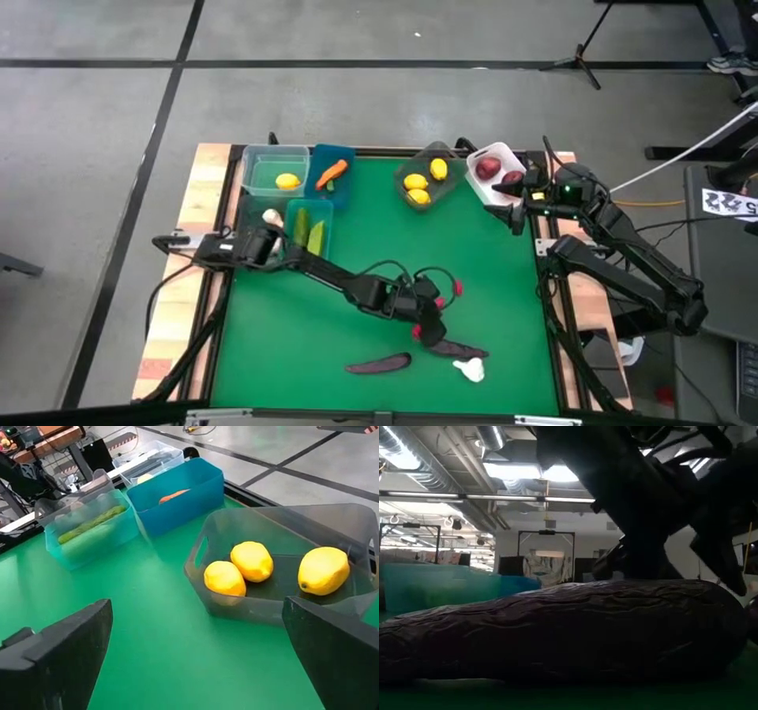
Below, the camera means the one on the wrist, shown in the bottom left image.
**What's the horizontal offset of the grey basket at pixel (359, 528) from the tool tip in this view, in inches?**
It comes to 8 inches to the right.

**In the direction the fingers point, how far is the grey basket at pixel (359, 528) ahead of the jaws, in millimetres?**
Looks like 203 millimetres.

